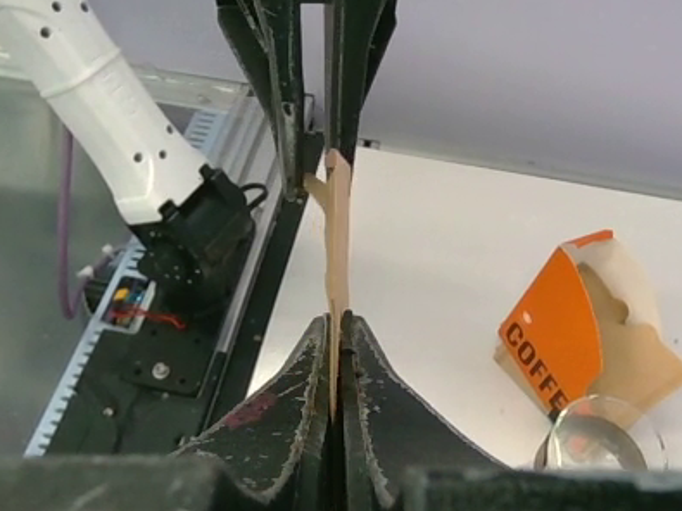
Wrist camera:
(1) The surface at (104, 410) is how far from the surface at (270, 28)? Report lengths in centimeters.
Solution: 46.9 cm.
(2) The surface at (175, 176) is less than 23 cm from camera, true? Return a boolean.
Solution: False
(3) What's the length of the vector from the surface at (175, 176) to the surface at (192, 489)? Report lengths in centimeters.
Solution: 49.5 cm.
